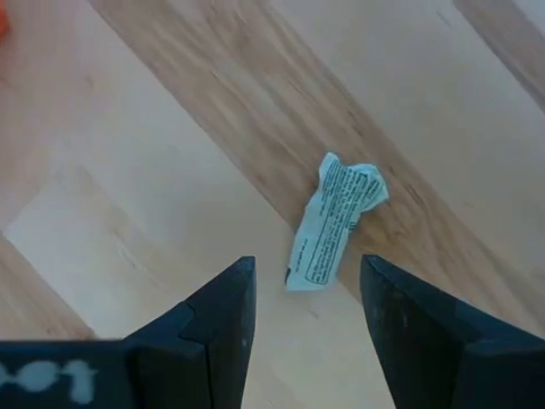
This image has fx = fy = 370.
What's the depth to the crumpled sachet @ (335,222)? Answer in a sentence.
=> It's roughly 124mm from the lens.
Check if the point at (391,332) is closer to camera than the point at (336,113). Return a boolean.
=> True
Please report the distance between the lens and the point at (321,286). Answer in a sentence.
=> Its depth is about 128mm.
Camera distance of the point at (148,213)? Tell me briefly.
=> Maybe 139mm.
